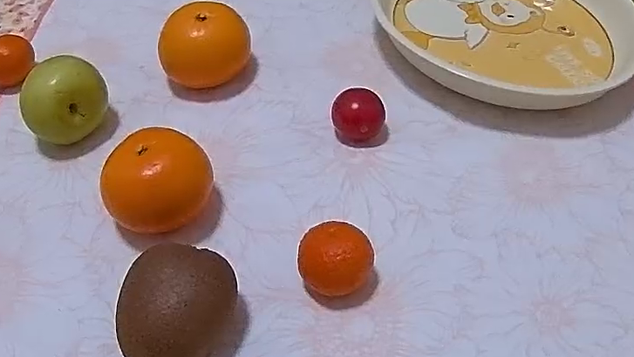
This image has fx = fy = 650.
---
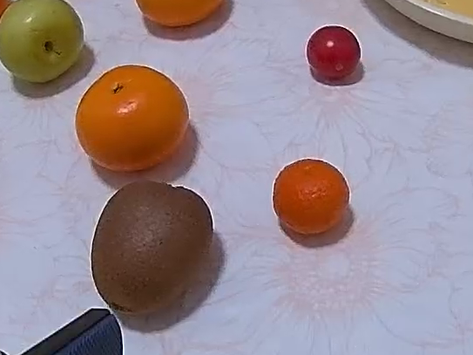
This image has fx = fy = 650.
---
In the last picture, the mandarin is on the left.
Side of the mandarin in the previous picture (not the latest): left.
